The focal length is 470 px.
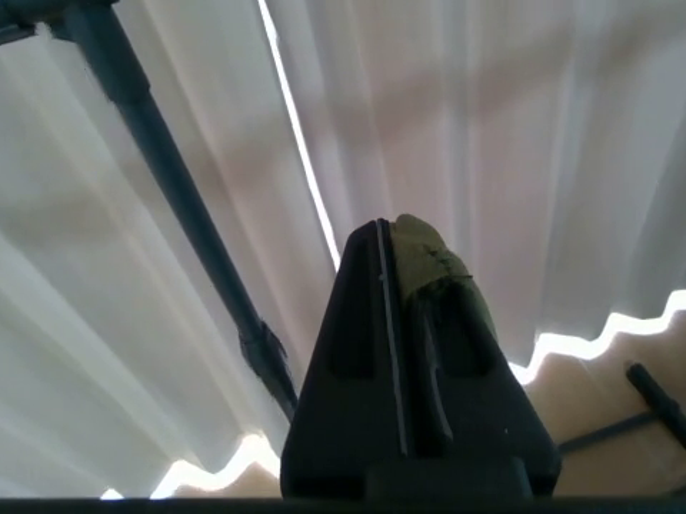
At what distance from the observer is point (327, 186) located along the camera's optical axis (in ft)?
2.12

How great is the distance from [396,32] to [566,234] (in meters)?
0.54

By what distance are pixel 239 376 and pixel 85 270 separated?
1.128 ft

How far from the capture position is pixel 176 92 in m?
0.55

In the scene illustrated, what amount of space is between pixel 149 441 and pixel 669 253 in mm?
1216

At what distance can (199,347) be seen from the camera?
2.734 feet

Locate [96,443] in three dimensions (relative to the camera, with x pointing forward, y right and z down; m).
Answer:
(0.945, -0.497, 0.377)

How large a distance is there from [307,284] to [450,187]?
280 mm

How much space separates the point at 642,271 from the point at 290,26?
950 millimetres

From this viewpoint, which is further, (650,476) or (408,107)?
(650,476)

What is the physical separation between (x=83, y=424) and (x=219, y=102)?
2.322ft

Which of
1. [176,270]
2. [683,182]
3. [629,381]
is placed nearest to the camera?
[176,270]

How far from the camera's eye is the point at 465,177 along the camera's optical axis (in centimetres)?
71.5

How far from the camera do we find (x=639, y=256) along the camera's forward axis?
0.98 m

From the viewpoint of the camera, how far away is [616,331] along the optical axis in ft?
3.82

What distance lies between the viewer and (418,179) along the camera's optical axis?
0.70 m

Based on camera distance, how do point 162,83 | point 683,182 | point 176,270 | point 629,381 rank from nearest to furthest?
point 162,83
point 176,270
point 683,182
point 629,381

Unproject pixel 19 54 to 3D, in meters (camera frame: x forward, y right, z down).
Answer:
(0.472, -0.326, -0.204)

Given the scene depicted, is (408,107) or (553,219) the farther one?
(553,219)

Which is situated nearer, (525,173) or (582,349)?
(525,173)

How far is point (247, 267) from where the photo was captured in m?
0.75

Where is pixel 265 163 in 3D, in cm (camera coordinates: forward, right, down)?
(61.1, -10.1, -12.4)

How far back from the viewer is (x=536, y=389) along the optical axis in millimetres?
1132
